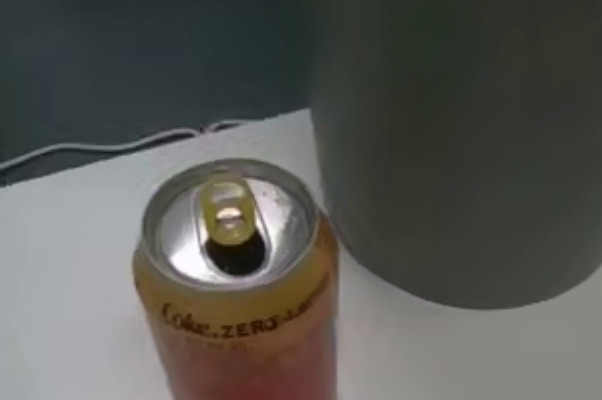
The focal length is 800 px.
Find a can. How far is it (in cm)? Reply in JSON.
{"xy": [235, 330], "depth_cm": 23.5}
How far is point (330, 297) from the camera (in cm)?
25.6
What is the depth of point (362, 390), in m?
0.351
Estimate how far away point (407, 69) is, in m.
0.270
